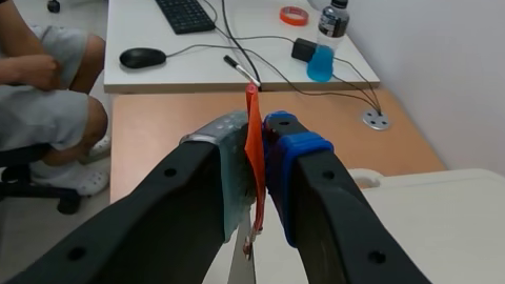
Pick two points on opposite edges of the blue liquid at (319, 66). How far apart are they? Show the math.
Real span ≈ 8.9 cm
Opposite edges: (319, 81), (321, 47)
Span in the image = sqrt((321 - 319)^2 + (81 - 47)^2) = 34 px
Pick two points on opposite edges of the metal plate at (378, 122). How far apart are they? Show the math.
Real span ≈ 7.0 cm
Opposite edges: (363, 114), (390, 126)
Span in the image = sqrt((390 - 363)^2 + (126 - 114)^2) = 30 px
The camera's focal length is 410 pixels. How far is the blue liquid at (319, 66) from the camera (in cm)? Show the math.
Depth = focal length * real span / span in the image = 410 * 8.9 / 34 = 107.3 cm
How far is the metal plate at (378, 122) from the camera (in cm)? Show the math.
Depth = focal length * real span / span in the image = 410 * 7.0 / 30 = 95.7 cm
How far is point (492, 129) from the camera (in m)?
0.796
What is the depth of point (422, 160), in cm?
92.6
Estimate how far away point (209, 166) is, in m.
0.098
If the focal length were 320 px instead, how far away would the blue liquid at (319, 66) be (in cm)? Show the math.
Depth = focal length * real span / span in the image = 320 * 8.9 / 34 = 83.8 cm
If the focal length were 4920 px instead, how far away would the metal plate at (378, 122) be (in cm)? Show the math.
Depth = focal length * real span / span in the image = 4920 * 7.0 / 30 = 1148.0 cm
